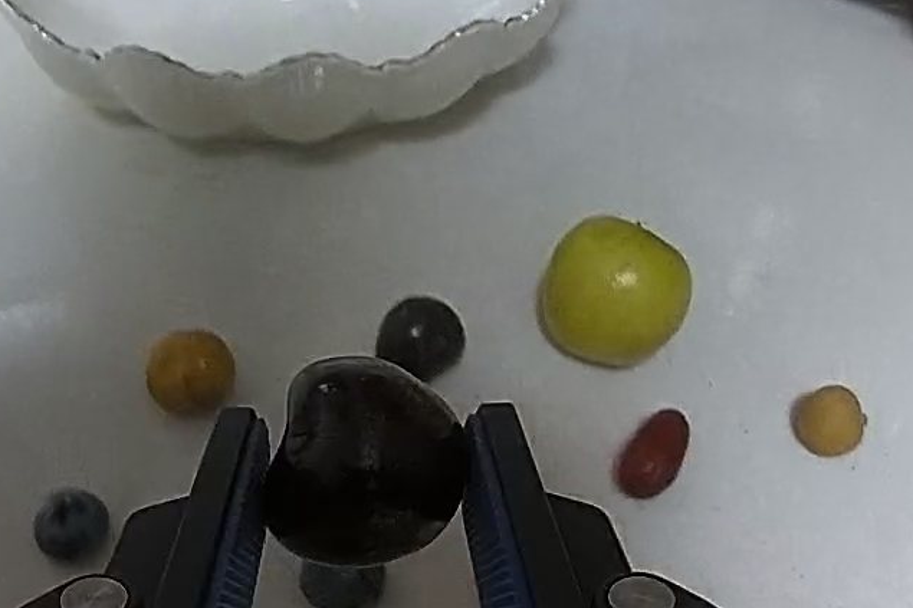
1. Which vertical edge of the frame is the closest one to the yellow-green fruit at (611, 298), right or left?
right
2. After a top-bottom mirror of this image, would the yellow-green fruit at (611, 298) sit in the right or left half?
right
